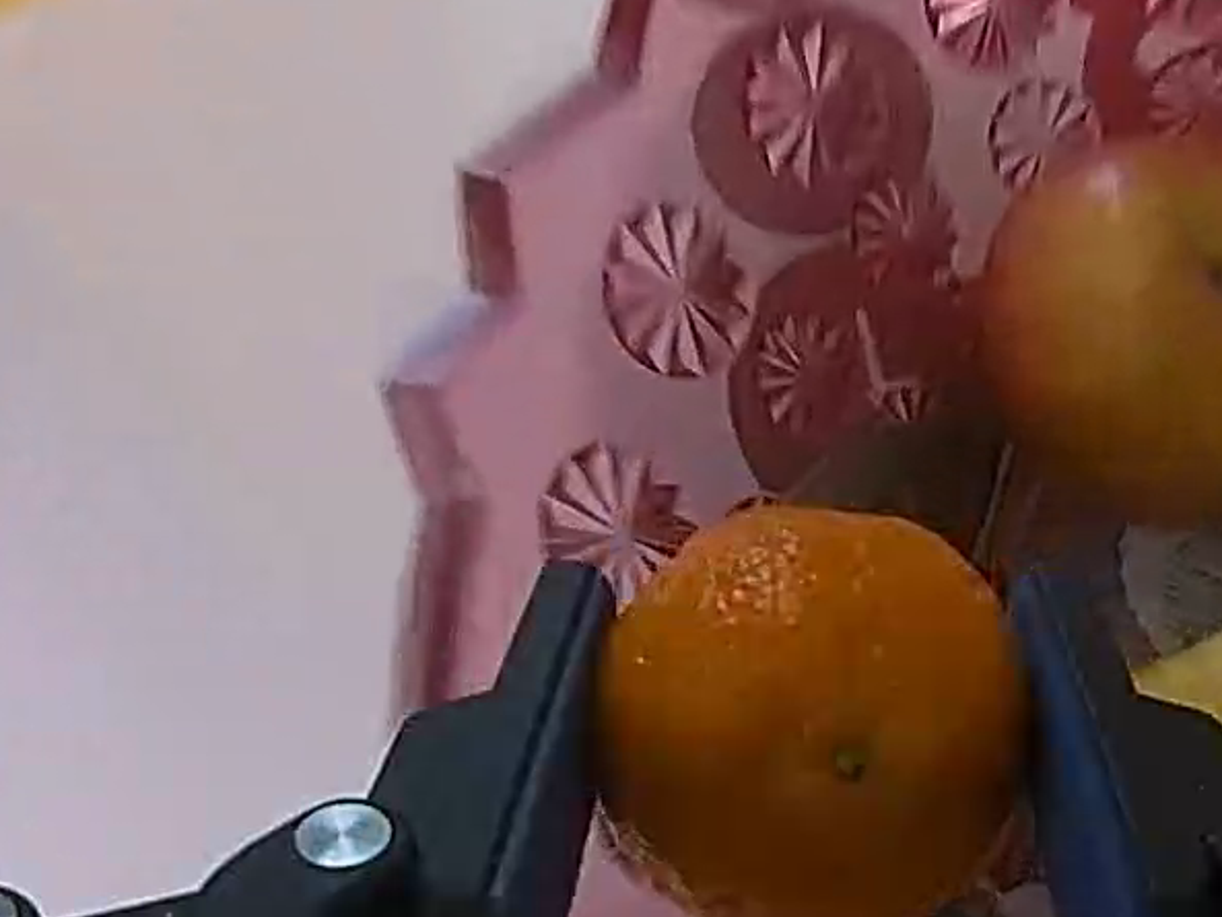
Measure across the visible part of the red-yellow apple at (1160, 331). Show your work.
Physical size: about 6.1 cm
Opposite edges: (1160, 141), (1160, 522)
Apparent size = 522 - 141 = 381 px
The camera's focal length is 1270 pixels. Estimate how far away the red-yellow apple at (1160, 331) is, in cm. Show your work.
Depth = focal length * physical size / apparent size = 1270 * 6.1 / 381 = 20.3 cm
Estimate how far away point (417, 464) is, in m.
0.174
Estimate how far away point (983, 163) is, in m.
0.245
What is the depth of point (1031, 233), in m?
0.199
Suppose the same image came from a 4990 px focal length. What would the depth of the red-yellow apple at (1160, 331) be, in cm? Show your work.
Depth = focal length * physical size / apparent size = 4990 * 6.1 / 381 = 79.9 cm
